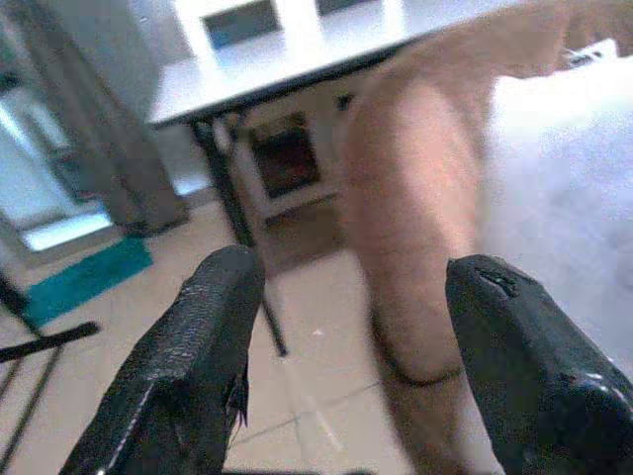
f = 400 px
What depth does the camera see the point at (542,423) at? Reply in plain English.
About 0.063 meters from the camera.
Is the point at (493,111) set back farther from the camera than the point at (497,279)? True or false?
true
Roughly how far is the point at (542,423) from the point at (527,368) in the actual scene? Reply in plain English.
Somewhere around 0.008 meters.
What's the as-the-crow-flies distance from the point at (322,19) to the point at (493,111)? Reply in plain English.
They're about 0.785 meters apart.
